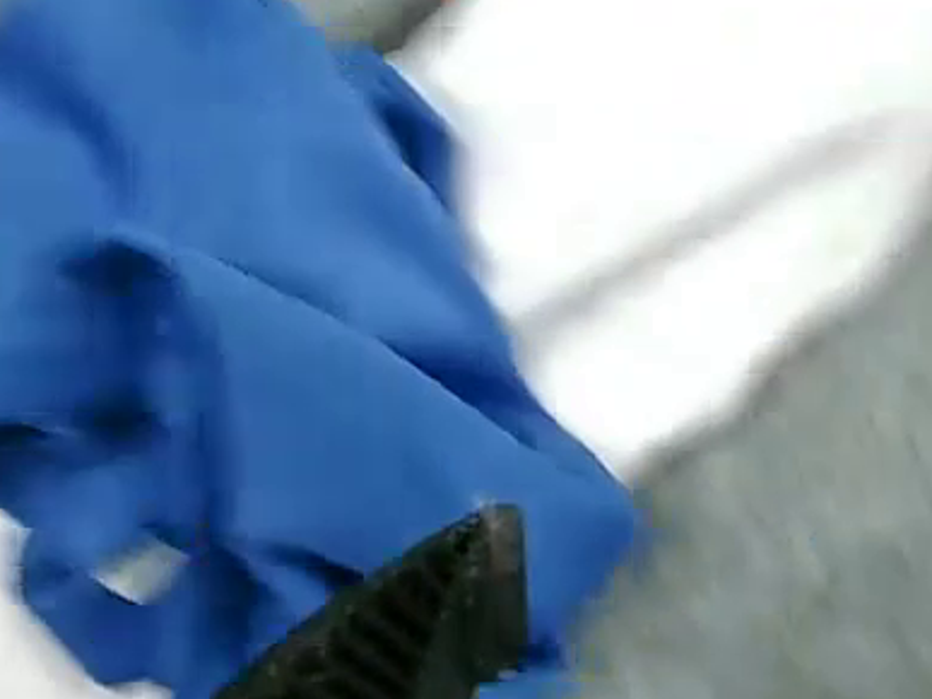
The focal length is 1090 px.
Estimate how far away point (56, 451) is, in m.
0.25
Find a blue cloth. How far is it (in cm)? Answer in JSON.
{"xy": [239, 355], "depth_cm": 22.7}
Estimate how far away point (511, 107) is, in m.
0.31
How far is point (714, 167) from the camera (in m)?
0.31
